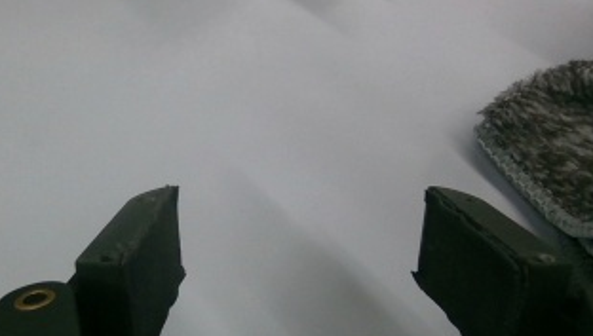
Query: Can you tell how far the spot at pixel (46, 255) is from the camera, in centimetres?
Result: 13.7 centimetres.
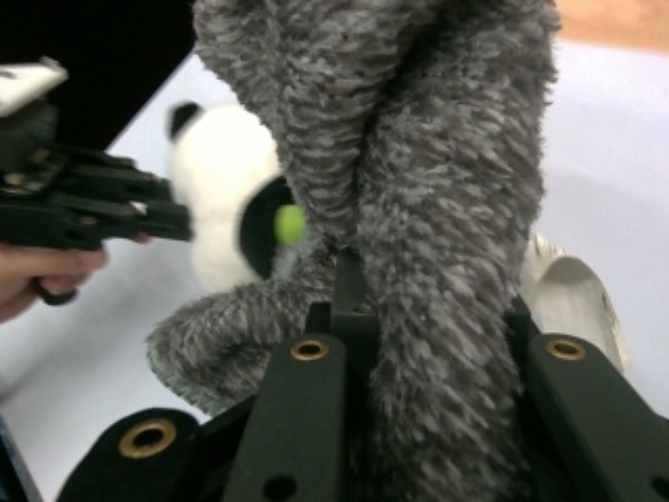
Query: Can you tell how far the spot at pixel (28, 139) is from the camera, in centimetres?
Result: 25.9 centimetres.
